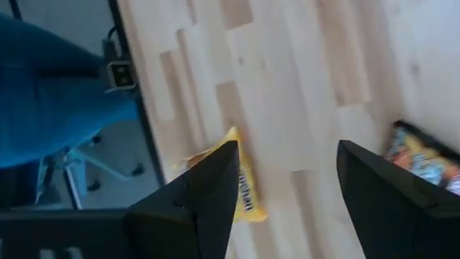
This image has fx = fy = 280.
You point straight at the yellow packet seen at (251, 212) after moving 2.8cm left and 23.3cm down.
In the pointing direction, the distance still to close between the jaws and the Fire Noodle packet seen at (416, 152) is 18.4cm.
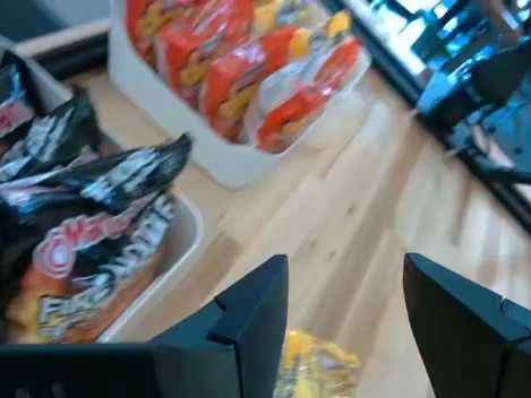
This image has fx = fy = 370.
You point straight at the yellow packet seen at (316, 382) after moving 0.7cm left and 18.8cm down.
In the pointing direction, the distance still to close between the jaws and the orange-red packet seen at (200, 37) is 25.3cm.
